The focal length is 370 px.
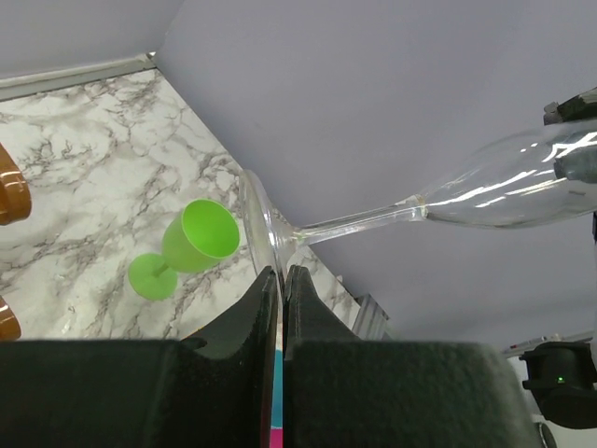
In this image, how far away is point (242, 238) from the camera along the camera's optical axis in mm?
715

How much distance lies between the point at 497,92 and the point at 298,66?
1.175ft

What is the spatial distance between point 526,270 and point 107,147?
0.812 m

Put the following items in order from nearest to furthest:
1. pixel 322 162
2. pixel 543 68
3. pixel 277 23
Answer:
pixel 543 68
pixel 277 23
pixel 322 162

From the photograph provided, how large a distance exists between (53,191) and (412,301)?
29.36 inches

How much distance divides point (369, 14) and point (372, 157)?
0.252 metres

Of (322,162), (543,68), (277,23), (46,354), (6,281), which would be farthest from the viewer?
(322,162)

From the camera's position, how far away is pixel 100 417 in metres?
0.029

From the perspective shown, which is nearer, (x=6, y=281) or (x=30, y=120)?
(x=6, y=281)

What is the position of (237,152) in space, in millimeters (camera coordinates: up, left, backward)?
(177, 150, -849)

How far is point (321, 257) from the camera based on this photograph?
2.888 ft

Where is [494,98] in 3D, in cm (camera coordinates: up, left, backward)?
(21.8, -32.2, -60.5)

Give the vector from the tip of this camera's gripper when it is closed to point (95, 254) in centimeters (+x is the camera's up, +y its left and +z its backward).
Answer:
(-1.7, 28.0, -35.7)

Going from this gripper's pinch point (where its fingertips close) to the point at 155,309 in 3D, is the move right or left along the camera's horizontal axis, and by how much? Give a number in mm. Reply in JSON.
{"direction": "left", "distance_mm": 206}

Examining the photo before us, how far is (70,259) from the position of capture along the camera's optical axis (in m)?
0.480

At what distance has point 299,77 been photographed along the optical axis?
28.00 inches

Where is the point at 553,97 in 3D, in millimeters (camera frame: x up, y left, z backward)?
(209, -400, -574)

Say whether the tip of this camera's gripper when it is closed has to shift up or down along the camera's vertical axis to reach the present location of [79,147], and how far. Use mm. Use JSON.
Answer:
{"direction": "up", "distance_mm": 144}

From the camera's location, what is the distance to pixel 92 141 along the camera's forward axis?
0.582 m

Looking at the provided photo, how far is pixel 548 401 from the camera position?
0.457m

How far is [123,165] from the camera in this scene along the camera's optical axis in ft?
1.977

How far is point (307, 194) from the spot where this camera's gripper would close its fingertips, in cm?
69.2

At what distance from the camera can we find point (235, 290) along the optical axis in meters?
0.648

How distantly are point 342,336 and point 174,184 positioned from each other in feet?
2.092

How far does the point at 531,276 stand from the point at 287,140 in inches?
22.55

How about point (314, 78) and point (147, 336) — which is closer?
point (147, 336)

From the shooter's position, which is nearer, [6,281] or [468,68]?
[6,281]
